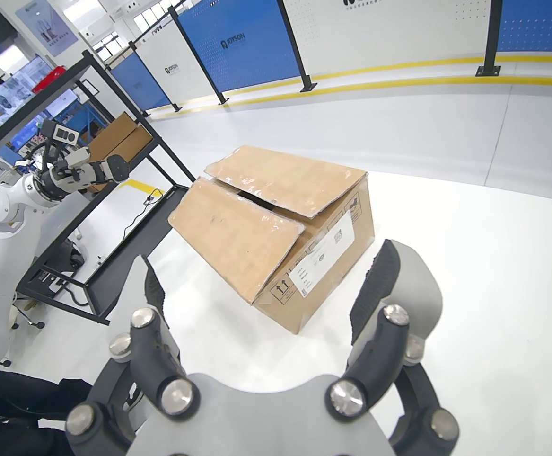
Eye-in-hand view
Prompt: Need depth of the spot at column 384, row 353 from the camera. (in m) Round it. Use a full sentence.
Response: Along the camera's viewing axis, the spot at column 384, row 353 is 0.06 m out.

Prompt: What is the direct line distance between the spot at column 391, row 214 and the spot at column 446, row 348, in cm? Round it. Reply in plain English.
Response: Straight-line distance, the spot at column 391, row 214 to the spot at column 446, row 348: 24 cm.

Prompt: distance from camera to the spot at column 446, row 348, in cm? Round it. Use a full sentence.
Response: The estimated depth of the spot at column 446, row 348 from the camera is 30 cm.

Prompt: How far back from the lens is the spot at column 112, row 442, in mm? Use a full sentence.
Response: The spot at column 112, row 442 sits 56 mm from the camera.

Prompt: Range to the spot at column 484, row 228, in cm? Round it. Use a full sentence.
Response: From the viewpoint of this photo, the spot at column 484, row 228 is 36 cm away.

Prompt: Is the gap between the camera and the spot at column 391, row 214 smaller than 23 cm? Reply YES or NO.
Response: NO

